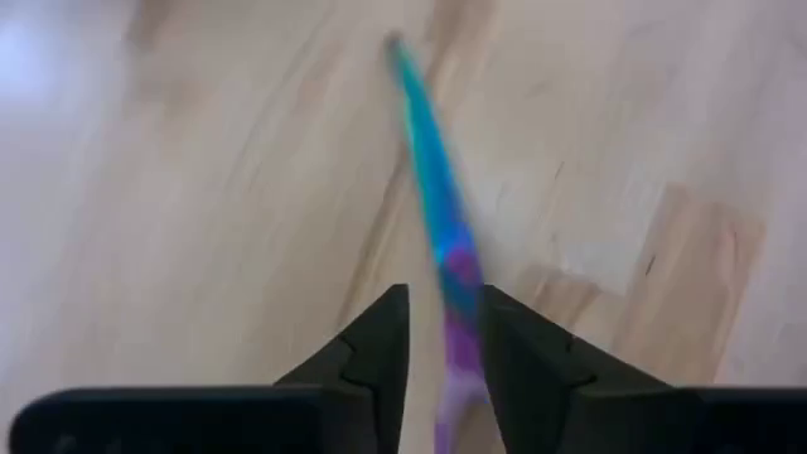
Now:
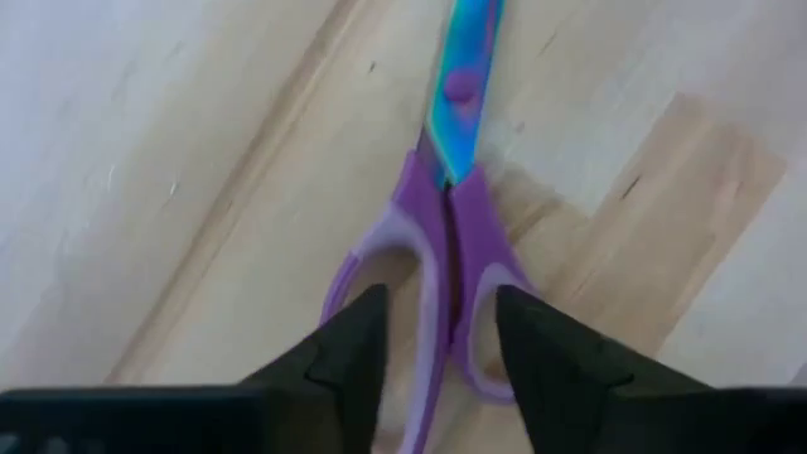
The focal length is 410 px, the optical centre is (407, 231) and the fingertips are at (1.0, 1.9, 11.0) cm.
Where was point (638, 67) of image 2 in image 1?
[631, 173]
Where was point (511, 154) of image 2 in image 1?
[550, 259]
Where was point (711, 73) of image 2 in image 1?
[689, 166]
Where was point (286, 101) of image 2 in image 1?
[373, 246]
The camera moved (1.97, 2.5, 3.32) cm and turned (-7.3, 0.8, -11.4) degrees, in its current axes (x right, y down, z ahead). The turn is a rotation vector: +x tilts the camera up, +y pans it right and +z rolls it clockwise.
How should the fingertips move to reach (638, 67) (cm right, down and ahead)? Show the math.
Same point in image 1: (631, 173)
Lens distortion: small
Without the rotation = (631, 173) rotated by (7.3, -0.8, 11.4) degrees = (640, 166)
Shift in y = 166 - 67 = 99 px
Pixels from centre = 166 - 231 = -65 px
Depth = (focal length * move down - pixels from centre * move ahead) / shift = (410 * 2.5 - (-65) * 3.32) / 99 = (1025 - (-215.8)) / 99 = 1240.8 / 99 = 12.5 cm
Right of the camera ≈ 7.2 cm
Down from the camera ≈ -5.1 cm
From the fingertips = (right, down, depth) - fingertips = (7.2, -5.1, 12.5) - (1.0, 1.9, 11.0) = (6.2, -7.0, 1.5) cm
If I closed now, would that point be between the fingertips? no
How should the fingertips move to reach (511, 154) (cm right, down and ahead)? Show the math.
Same point in image 1: (550, 259)
Lens distortion: small
Without the rotation = (550, 259) rotated by (7.3, -0.8, 11.4) degrees = (540, 234)
Shift in y = 234 - 154 = 80 px
Pixels from centre = 234 - 231 = 3 px
Depth = (focal length * move down - pixels from centre * move ahead) / shift = (410 * 2.5 - 3 * 3.32) / 80 = (1025 - 9.96) / 80 = 1015.04 / 80 = 12.7 cm
Right of the camera = (x - centre x) * depth / focal length = (511 - 407) * 12.7 / 410 = 3.2 cm
Down from the camera = (y - centre y) * depth / focal length = (154 - 231) * 12.7 / 410 = -2.4 cm
From the fingertips = (right, down, depth) - fingertips = (3.2, -2.4, 12.7) - (1.0, 1.9, 11.0) = (2.2, -4.3, 1.7) cm
If I closed now, would that point be between the fingertips? no
